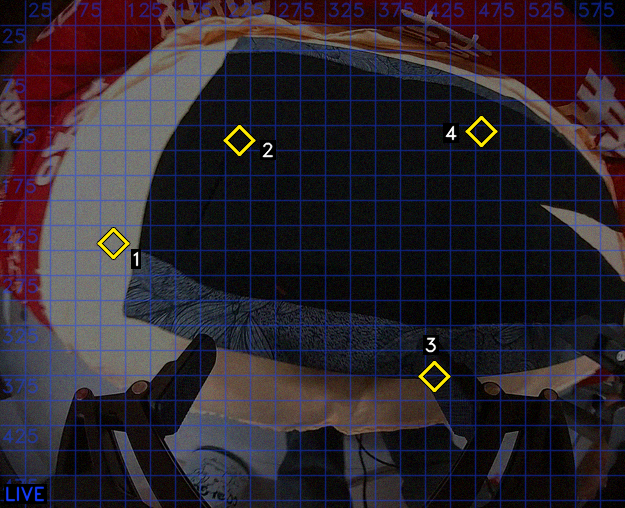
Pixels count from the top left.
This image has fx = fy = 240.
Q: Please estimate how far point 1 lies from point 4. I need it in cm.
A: 45.7 centimetres
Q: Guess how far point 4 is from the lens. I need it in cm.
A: 21.4 centimetres
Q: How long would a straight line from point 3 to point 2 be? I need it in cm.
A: 23.6 centimetres
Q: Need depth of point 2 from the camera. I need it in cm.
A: 19.8 centimetres
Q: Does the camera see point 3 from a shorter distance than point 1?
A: Yep
